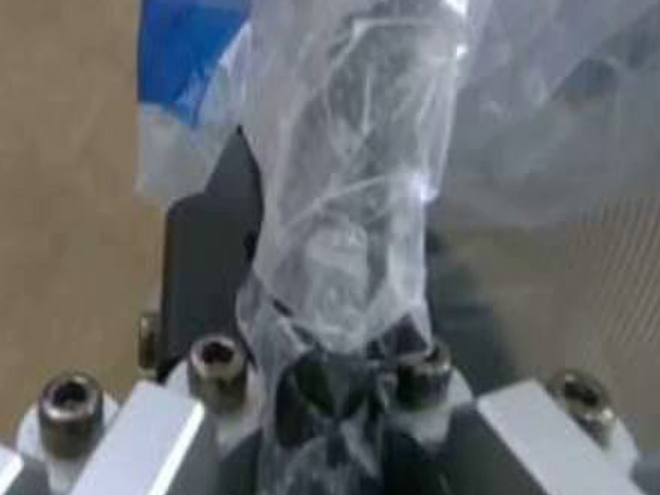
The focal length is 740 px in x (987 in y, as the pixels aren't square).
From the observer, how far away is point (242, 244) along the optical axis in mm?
124

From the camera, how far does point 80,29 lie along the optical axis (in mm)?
602

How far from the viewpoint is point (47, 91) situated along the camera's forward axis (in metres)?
0.562

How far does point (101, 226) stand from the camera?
0.538 meters

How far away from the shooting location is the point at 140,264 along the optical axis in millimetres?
542

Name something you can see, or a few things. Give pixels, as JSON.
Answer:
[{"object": "crinkled bag", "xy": [369, 95]}]

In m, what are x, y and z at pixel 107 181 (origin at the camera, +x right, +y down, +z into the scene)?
(-0.174, -0.039, 0.556)

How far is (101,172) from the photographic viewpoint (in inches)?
21.91

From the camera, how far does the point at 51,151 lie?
0.542m

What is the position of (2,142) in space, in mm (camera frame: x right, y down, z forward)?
(-248, -60, 525)

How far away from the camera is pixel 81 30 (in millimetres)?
601
